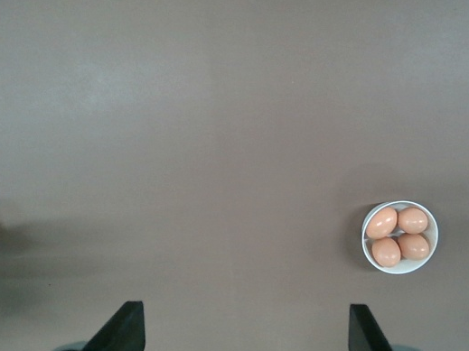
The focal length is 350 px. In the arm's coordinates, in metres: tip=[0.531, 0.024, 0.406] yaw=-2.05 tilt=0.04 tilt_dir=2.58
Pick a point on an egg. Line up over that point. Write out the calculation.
Egg: pixel (381, 225)
Where the gripper would land: (263, 181)
Error right in the image ≈ 0.182 m
Error up in the image ≈ -0.064 m
Image right, in the arm's axes = (cos(yaw), sin(yaw)) = (cos(-2.05), sin(-2.05)) = (-0.461, -0.887)
Image up, in the arm's axes = (-sin(yaw), cos(yaw)) = (0.887, -0.461)
Move = error right × image right + error up × image up = 0.182 × (-0.461, -0.887) + (-0.064) × (0.887, -0.461) = (-0.141, -0.132) m
New position = tip + move = (0.531, 0.024) + (-0.141, -0.132) = (0.390, -0.108) m
Distance to move = √((-0.141)² + (-0.132)²) = 0.193 m
Lined up already (within 0.02 m)? 0.193 ≥ 0.02, so no
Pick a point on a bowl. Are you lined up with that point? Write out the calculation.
Bowl: pixel (406, 265)
Where the gripper would land: (263, 181)
Error right in the image ≈ 0.222 m
Error up in the image ≈ -0.130 m
Image right, in the arm's axes = (cos(yaw), sin(yaw)) = (cos(-2.05), sin(-2.05)) = (-0.461, -0.887)
Image up, in the arm's axes = (-sin(yaw), cos(yaw)) = (0.887, -0.461)
Move = error right × image right + error up × image up = 0.222 × (-0.461, -0.887) + (-0.130) × (0.887, -0.461) = (-0.218, -0.137) m
New position = tip + move = (0.531, 0.024) + (-0.218, -0.137) = (0.313, -0.113) m
Distance to move = √((-0.218)² + (-0.137)²) = 0.257 m
Lined up (within 0.02 m)? 0.257 ≥ 0.02, so no
